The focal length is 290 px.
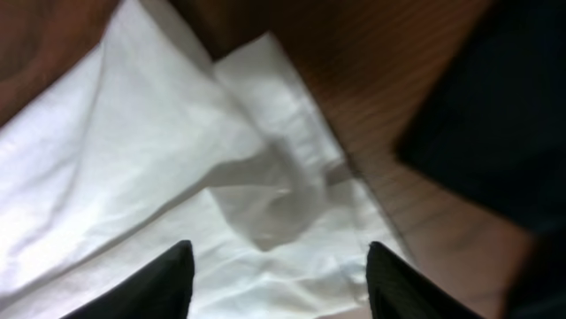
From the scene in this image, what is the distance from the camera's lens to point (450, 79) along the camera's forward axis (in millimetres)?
130

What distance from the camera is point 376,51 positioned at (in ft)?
0.429

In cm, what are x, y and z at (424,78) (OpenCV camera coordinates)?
(6.7, -3.7, 13.2)

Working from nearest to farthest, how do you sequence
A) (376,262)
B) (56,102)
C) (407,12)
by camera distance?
(376,262) → (407,12) → (56,102)

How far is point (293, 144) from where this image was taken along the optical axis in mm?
148

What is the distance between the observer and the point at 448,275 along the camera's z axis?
0.541 ft

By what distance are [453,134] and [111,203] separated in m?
0.187

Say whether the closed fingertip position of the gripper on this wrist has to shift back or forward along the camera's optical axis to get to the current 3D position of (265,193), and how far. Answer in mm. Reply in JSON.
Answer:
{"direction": "forward", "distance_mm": 63}

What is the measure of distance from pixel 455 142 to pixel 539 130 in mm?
35

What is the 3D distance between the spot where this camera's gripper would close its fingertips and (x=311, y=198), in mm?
65

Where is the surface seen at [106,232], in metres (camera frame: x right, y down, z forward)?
(-0.106, 0.045, 0.174)

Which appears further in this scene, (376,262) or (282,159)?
(282,159)

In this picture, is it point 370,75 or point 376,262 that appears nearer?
point 376,262

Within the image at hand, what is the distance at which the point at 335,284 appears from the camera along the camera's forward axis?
6.82 inches

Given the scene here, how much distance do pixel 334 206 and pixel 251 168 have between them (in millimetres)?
49

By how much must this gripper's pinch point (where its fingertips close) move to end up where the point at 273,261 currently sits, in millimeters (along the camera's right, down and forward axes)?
(-4, 27, 77)

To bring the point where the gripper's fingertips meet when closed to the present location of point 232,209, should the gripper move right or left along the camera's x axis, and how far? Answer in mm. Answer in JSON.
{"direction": "left", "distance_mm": 27}

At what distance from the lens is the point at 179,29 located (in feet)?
0.439

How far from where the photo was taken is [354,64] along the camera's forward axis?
13.3 cm

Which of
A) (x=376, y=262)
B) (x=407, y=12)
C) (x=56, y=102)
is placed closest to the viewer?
(x=376, y=262)

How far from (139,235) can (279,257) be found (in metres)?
0.086

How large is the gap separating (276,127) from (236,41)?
0.045 meters

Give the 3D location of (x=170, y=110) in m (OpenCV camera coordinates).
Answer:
(-0.056, -0.024, 0.146)

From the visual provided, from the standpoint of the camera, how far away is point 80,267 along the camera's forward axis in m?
0.185

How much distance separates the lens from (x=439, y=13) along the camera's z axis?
0.406 ft

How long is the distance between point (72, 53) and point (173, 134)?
0.062 m

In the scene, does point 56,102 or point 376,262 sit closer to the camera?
point 376,262
